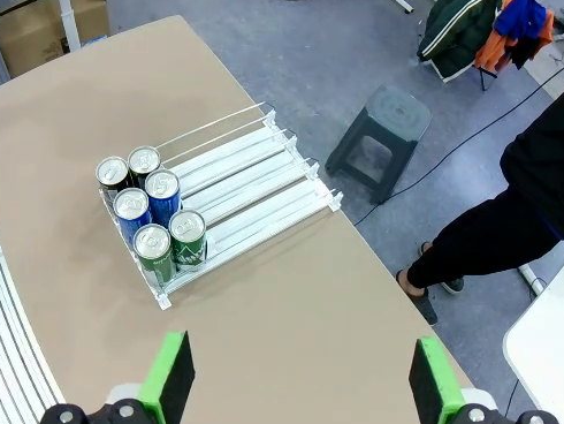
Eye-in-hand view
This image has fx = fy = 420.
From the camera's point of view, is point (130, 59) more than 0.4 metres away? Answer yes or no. yes
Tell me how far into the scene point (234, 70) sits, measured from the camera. Estimated at 2.13 metres.
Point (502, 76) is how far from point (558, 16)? roughly 2.10 metres
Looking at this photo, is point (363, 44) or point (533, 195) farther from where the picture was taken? My answer is point (363, 44).
